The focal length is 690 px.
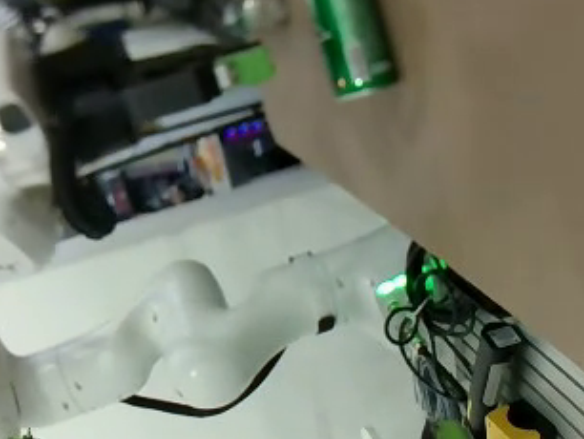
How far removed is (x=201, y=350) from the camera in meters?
0.86

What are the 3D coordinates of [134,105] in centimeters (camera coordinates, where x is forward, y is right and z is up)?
(50.5, -11.5, 8.4)

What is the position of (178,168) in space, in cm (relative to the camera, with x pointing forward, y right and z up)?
(208.1, -33.6, 15.1)

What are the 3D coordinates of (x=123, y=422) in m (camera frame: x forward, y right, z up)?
(1.628, -0.402, -0.494)

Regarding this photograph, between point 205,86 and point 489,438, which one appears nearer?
point 205,86

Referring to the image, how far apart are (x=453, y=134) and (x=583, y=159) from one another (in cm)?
15.1

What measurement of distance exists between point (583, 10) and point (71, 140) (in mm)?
357

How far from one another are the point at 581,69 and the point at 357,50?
23.7 cm

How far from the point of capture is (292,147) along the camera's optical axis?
989 millimetres

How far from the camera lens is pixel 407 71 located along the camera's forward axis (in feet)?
1.71

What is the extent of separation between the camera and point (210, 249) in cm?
164.1

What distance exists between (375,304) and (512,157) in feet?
1.67

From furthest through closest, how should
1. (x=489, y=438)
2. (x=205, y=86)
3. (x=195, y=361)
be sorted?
(x=195, y=361), (x=489, y=438), (x=205, y=86)

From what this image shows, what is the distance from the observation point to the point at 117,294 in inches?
63.80

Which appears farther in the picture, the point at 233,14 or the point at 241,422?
the point at 241,422

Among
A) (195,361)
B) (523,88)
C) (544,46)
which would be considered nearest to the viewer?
(544,46)

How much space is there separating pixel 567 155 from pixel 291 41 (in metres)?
0.52

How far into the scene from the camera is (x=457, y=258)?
53.9 cm

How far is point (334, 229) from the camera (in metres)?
1.69

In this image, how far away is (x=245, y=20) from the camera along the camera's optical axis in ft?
2.60

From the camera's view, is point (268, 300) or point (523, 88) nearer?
point (523, 88)

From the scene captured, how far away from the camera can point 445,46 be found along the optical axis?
45.0cm

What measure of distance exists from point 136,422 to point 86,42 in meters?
1.31
